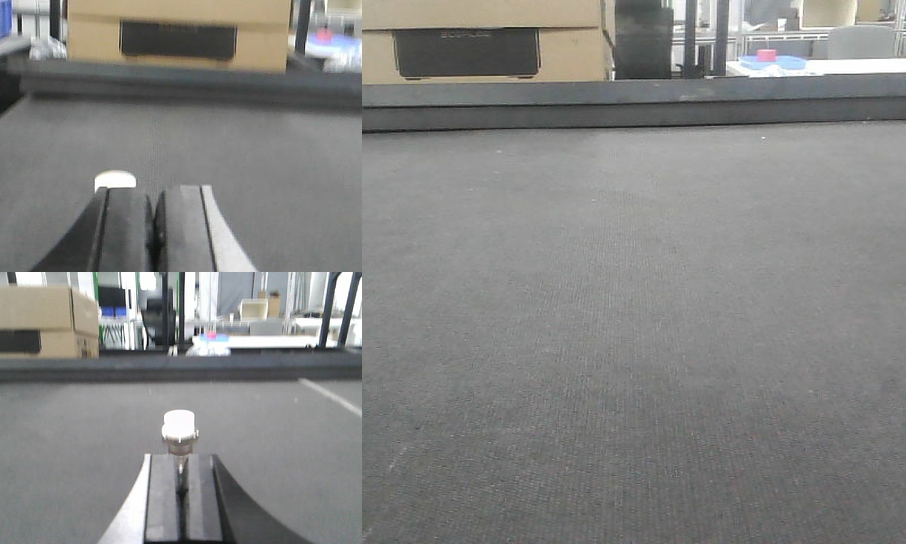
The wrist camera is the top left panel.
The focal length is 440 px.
Which sits in front relative to the camera, the spot at (169, 83) or the blurred white disc near (114, 179)?

The blurred white disc near (114, 179).

I'd like to know the distance between the blurred white disc near (114, 179) and the spot at (8, 131). Measure in cm.

Around 23.8 cm.

In terms of distance to the camera, which is greater: the spot at (282, 210) or the spot at (190, 171)?

The spot at (190, 171).

